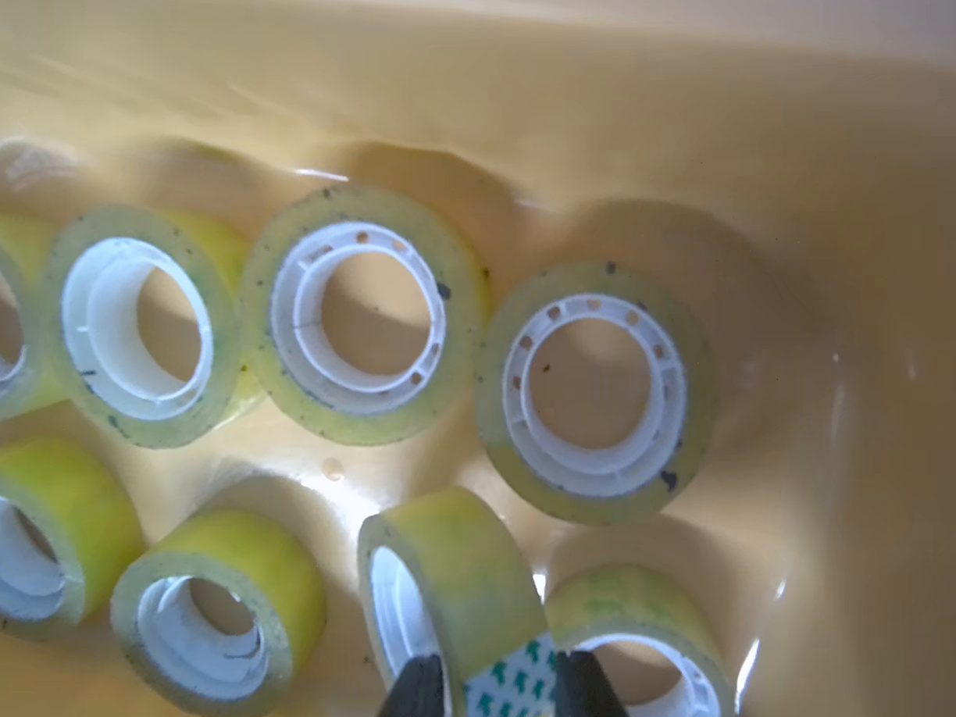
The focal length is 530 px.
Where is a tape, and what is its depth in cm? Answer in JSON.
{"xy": [354, 407], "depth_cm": 10.7}
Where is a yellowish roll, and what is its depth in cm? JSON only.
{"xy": [42, 482], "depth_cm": 12.7}
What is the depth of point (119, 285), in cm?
11.4
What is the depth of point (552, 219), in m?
0.103
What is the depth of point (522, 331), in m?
0.096
